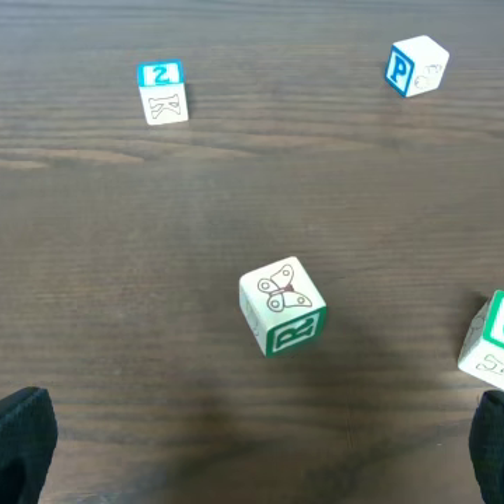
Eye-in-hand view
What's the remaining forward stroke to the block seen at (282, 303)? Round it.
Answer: Roughly 0.10 m ahead of the tips.
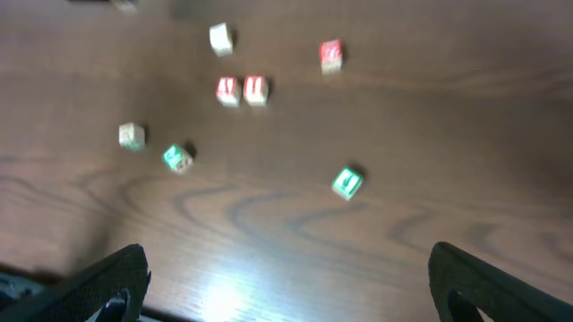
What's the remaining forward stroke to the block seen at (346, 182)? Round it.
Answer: Roughly 0.27 m ahead of the tips.
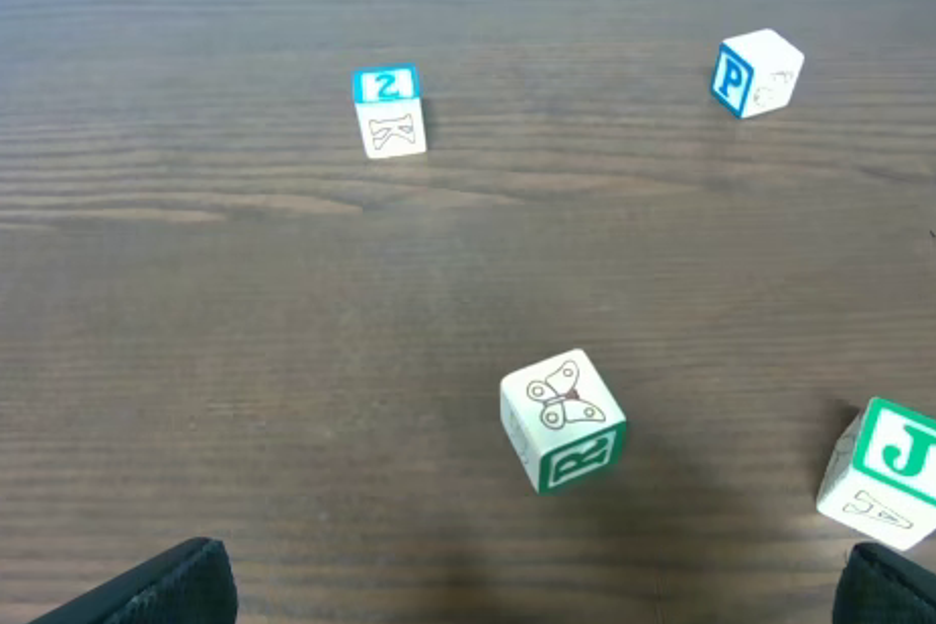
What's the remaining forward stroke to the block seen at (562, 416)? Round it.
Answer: Roughly 0.10 m ahead of the tips.
